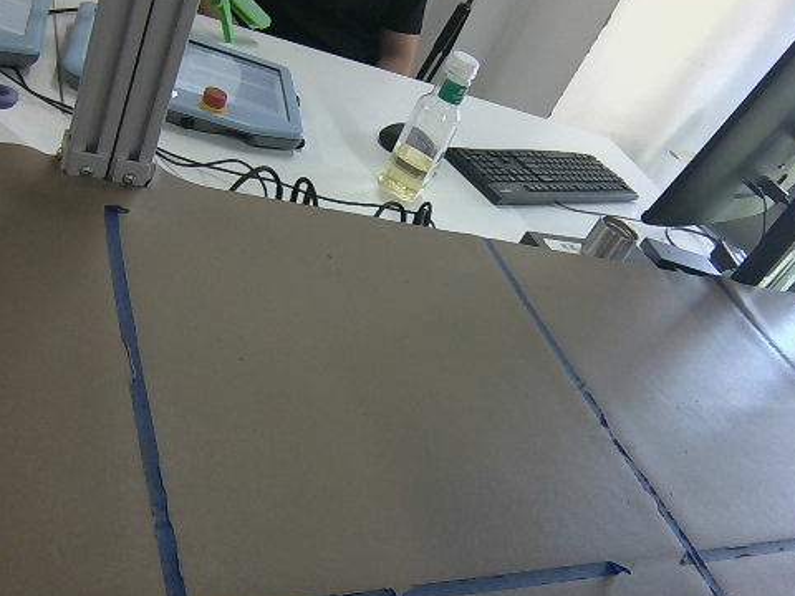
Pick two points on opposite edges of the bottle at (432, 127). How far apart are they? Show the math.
True span ≈ 6.1 cm
Endpoints: (411, 116), (452, 137)
Apparent span = √((452 - 411)² + (137 - 116)²) = 46 px
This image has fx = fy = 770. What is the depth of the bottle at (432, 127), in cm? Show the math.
Depth = focal length × true span / apparent span = 770 × 6.1 / 46 = 102.1 cm
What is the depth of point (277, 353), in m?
0.56
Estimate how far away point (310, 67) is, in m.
1.28
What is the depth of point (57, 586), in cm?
36.2
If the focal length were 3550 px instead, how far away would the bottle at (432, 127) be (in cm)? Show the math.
Depth = focal length × true span / apparent span = 3550 × 6.1 / 46 = 470.8 cm
